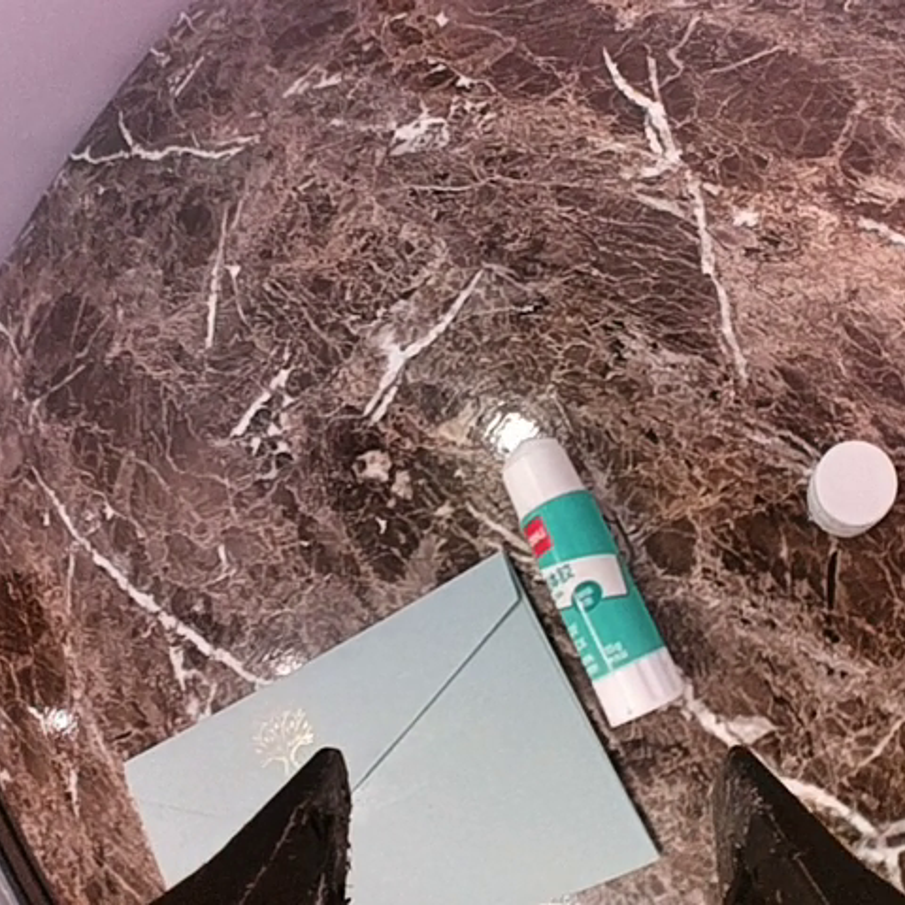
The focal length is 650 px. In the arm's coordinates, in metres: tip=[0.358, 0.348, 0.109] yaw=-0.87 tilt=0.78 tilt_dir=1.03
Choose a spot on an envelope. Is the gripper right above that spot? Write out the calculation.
Envelope: pixel (491, 796)
Going straight down, the gripper lands at: (618, 722)
Error right in the image ≈ -0.046 m
Error up in the image ≈ -0.029 m
Image right, in the arm's axes = (cos(yaw), sin(yaw)) = (cos(-0.87), sin(-0.87)) = (0.645, -0.764)
Image up, in the arm's axes = (-sin(yaw), cos(yaw)) = (0.764, 0.645)
Move = error right × image right + error up × image up = -0.046 × (0.645, -0.764) + (-0.029) × (0.764, 0.645) = (-0.052, 0.016) m
Goal = tip + move = (0.358, 0.348) + (-0.052, 0.016) = (0.306, 0.364) m
Length of the move = √((-0.052)² + 0.016²) = 0.054 m
Lined up (within 0.02 m)? 0.054 ≥ 0.02, so no
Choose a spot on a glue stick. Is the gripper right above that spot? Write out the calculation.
Glue stick: pixel (615, 636)
Going straight down, the gripper lands at: (618, 722)
Error right in the image ≈ -0.001 m
Error up in the image ≈ 0.023 m
Image right, in the arm's axes = (cos(yaw), sin(yaw)) = (cos(-0.87), sin(-0.87)) = (0.645, -0.764)
Image up, in the arm's axes = (-sin(yaw), cos(yaw)) = (0.764, 0.645)
Move = error right × image right + error up × image up = -0.001 × (0.645, -0.764) + 0.023 × (0.764, 0.645) = (0.017, 0.016) m
Goal = tip + move = (0.358, 0.348) + (0.017, 0.016) = (0.375, 0.364) m
Length of the move = √(0.017² + 0.016²) = 0.023 m
Lined up (within 0.02 m)? 0.023 ≥ 0.02, so no
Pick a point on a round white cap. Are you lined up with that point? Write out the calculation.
Round white cap: pixel (855, 481)
Going straight down, the gripper lands at: (618, 722)
Error right in the image ≈ 0.067 m
Error up in the image ≈ 0.060 m
Image right, in the arm's axes = (cos(yaw), sin(yaw)) = (cos(-0.87), sin(-0.87)) = (0.645, -0.764)
Image up, in the arm's axes = (-sin(yaw), cos(yaw)) = (0.764, 0.645)
Move = error right × image right + error up × image up = 0.067 × (0.645, -0.764) + 0.060 × (0.764, 0.645) = (0.089, -0.012) m
Goal = tip + move = (0.358, 0.348) + (0.089, -0.012) = (0.447, 0.336) m
Length of the move = √(0.089² + (-0.012)²) = 0.090 m
Lined up (within 0.02 m)? 0.090 ≥ 0.02, so no
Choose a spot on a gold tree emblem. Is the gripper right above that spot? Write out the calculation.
Gold tree emblem: pixel (285, 734)
Going straight down, the gripper lands at: (618, 722)
Error right in the image ≈ -0.129 m
Error up in the image ≈ -0.017 m
Image right, in the arm's axes = (cos(yaw), sin(yaw)) = (cos(-0.87), sin(-0.87)) = (0.645, -0.764)
Image up, in the arm's axes = (-sin(yaw), cos(yaw)) = (0.764, 0.645)
Move = error right × image right + error up × image up = -0.129 × (0.645, -0.764) + (-0.017) × (0.764, 0.645) = (-0.096, 0.088) m
Goal = tip + move = (0.358, 0.348) + (-0.096, 0.088) = (0.262, 0.436) m
Length of the move = √((-0.096)² + 0.088²) = 0.130 m
Lined up (within 0.02 m)? 0.130 ≥ 0.02, so no
